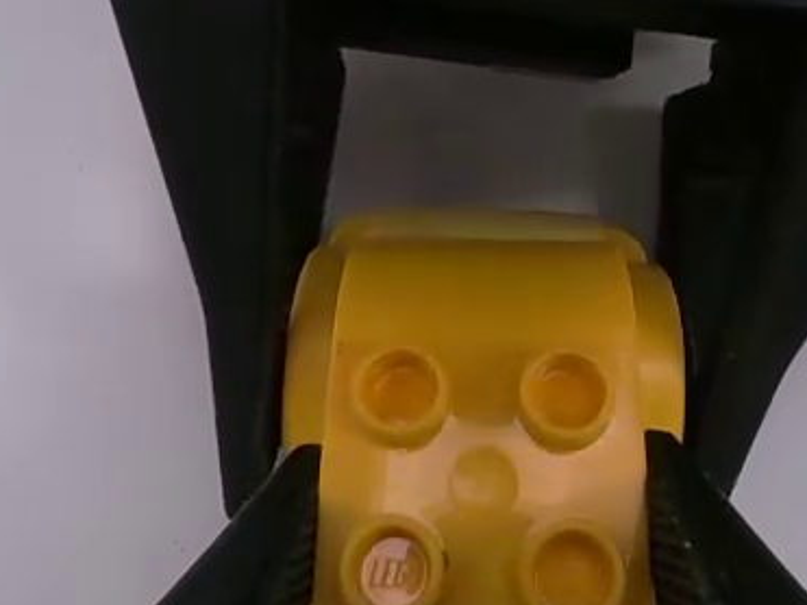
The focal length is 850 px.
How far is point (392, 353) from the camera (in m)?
0.086
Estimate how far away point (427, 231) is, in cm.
11.4
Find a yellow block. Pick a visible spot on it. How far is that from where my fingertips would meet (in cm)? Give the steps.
Where the fingertips would meet: pixel (482, 488), depth ≈ 9.5 cm
Yellow block: pixel (486, 362), depth ≈ 8.7 cm
Forward = object depth − fingertip depth = 8.7 − 9.5 = -0.8 cm
Right of the fingertips ≈ 0.0 cm
Down from the fingertips ≈ -1.6 cm
Distance = √(forward² + right² + down²) = √((-0.8)² + 0.0² + (-1.6)²) = 1.8 cm
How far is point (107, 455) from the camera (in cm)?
13.7
